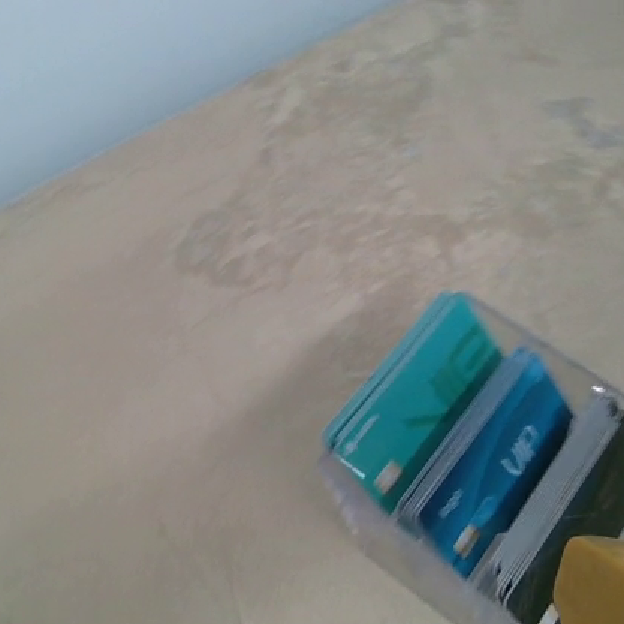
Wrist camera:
Would a move to the left bring the gripper in line with the credit cards @ x=487, y=449? -> no
distance camera the credit cards @ x=487, y=449
A rough figure will do. Say it as you would aloud. -> twenty-two centimetres
